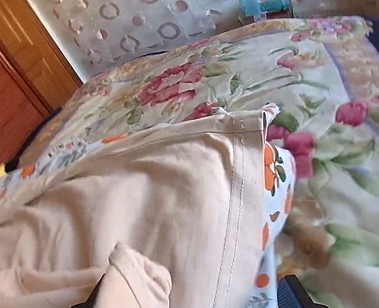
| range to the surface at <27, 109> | 1.18 m |
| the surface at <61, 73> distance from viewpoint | 2.03 m |
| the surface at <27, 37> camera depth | 1.71 m |
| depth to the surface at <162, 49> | 1.91 m |
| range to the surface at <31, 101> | 1.21 m |
